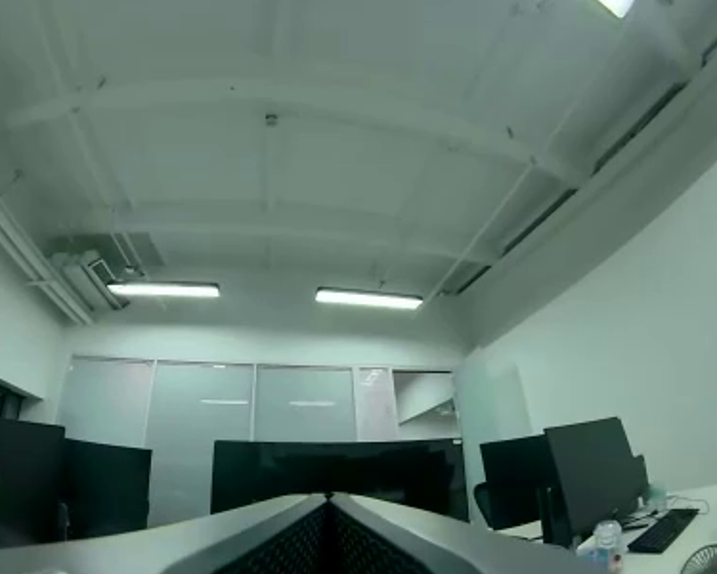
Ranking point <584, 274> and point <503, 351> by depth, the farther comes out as point <503, 351>.
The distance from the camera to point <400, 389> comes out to 337 centimeters.
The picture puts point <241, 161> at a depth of 246 centimeters.
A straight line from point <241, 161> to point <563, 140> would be 283 centimeters long.
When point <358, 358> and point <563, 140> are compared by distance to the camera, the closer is point <563, 140>.
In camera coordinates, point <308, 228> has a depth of 296 centimeters.
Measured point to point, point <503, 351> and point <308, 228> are 264 centimeters apart.
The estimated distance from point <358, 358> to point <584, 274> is 257 centimeters.
